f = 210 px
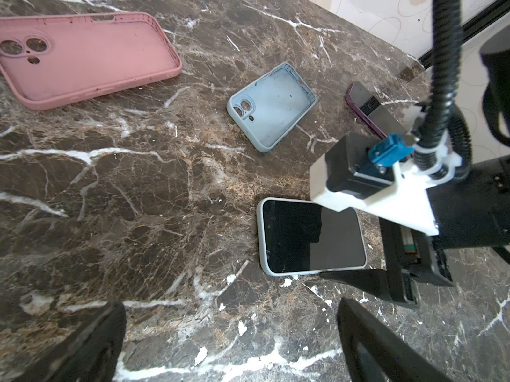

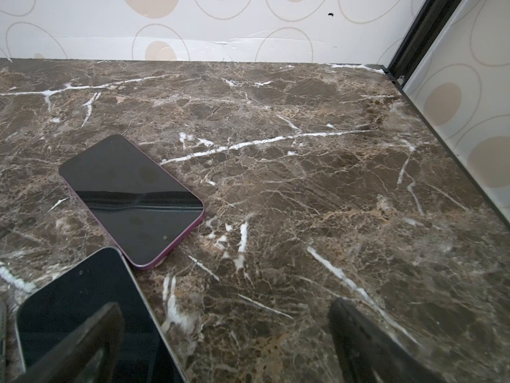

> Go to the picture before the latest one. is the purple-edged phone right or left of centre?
Right.
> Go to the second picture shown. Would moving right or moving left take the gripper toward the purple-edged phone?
Left.
